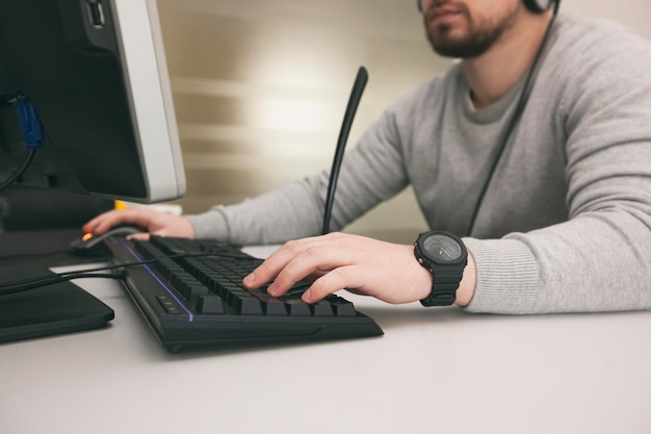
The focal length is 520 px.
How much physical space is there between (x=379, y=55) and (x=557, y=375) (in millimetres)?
1415

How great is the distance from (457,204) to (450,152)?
0.11 meters

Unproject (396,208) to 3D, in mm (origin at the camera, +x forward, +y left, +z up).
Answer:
(1789, -246, 29)

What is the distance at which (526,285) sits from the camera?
1.70ft

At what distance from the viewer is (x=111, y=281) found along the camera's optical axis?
646mm

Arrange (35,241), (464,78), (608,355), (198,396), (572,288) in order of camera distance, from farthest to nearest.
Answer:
(464,78) → (35,241) → (572,288) → (608,355) → (198,396)

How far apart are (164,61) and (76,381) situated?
0.25 metres

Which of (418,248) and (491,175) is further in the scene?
(491,175)

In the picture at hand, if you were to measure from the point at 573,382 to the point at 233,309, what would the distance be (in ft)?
0.84

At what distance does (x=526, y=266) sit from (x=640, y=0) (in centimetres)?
124

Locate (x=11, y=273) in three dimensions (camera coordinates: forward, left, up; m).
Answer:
(0.63, 0.38, -0.07)

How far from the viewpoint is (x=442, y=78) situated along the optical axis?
1.21 meters

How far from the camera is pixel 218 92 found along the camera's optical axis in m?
1.45

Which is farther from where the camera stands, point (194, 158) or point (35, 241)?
point (194, 158)

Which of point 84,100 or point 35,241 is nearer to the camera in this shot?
point 84,100

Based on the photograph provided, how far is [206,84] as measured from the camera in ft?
4.70

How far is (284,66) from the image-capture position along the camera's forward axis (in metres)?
1.51

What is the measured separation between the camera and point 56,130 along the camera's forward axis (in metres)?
0.52

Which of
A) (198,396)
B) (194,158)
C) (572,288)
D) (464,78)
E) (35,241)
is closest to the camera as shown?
(198,396)

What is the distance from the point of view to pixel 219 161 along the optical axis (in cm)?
148

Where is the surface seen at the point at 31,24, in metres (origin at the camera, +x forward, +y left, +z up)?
(0.46, 0.26, 0.17)

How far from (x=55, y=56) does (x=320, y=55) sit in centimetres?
117

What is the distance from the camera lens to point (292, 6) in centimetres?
150
